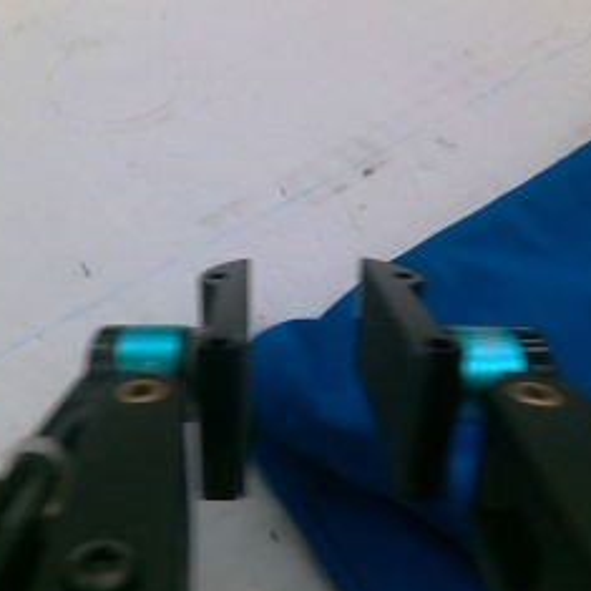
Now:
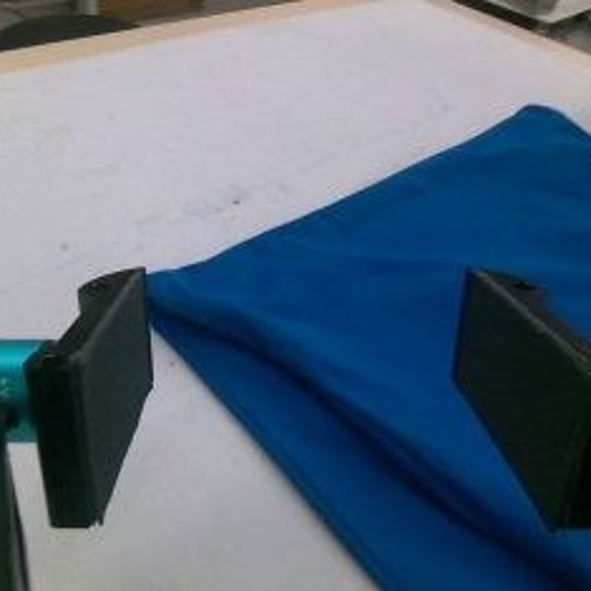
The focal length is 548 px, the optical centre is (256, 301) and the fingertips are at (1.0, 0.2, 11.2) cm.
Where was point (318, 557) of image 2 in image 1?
out of view
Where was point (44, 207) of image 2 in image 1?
[54, 191]
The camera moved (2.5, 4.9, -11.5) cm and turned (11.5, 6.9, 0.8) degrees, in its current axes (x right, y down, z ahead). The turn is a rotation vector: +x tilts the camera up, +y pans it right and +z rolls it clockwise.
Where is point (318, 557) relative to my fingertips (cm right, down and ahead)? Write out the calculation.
Same point in image 1: out of view, so can't triangulate
Depth by eye ~ 17.5 cm
Right of the camera = (x - centre x) * depth / focal length = (318 - 256) * 17.5 / 548 = 2.0 cm
Down from the camera = (y - centre y) * depth / focal length = (557 - 301) * 17.5 / 548 = 8.2 cm
From the fingertips = (right, down, depth) - fingertips = (2.0, 8.2, 17.5) - (1.0, 0.2, 11.2) = (1.0, 8.0, 6.3) cm
Would the fingertips close on that exact spot? no
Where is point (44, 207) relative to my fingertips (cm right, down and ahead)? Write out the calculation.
Same point in image 1: (54, 191)
Lens distortion: small
Without the rotation = (54, 191) rotated by (-11.5, -6.9, -0.8) degrees = (-21, 303)
Disparity in y = 303 - 207 = 96 px
Pixels from centre = 303 - 301 = 2 px
Depth = (focal length * move down - pixels from centre * move ahead) / disparity = (548 * 4.9 - 2 * (-11.5)) / 96 = (2685.2 - (-23)) / 96 = 2708.2 / 96 = 28.2 cm
Right of the camera = (x - centre x) * depth / focal length = (44 - 256) * 28.2 / 548 = -10.9 cm
Down from the camera = (y - centre y) * depth / focal length = (207 - 301) * 28.2 / 548 = -4.8 cm
From the fingertips = (right, down, depth) - fingertips = (-10.9, -4.8, 28.2) - (1.0, 0.2, 11.2) = (-11.9, -5.0, 17.0) cm
Would the fingertips close on that exact spot? no
